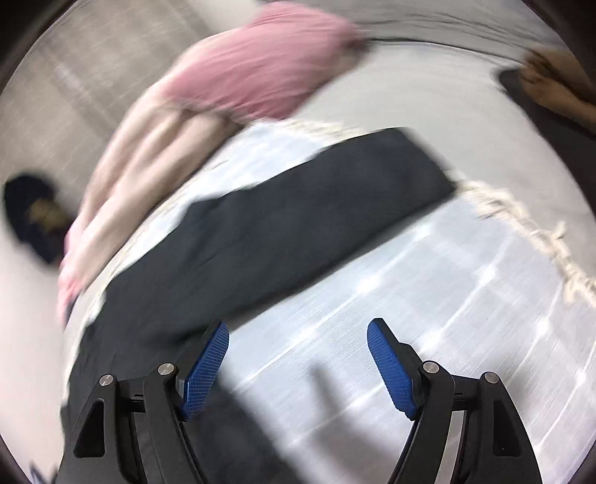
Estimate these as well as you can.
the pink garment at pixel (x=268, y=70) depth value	393 mm
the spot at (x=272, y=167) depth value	336 mm
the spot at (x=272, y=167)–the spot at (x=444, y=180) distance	249 mm
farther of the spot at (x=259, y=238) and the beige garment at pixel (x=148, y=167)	the beige garment at pixel (x=148, y=167)
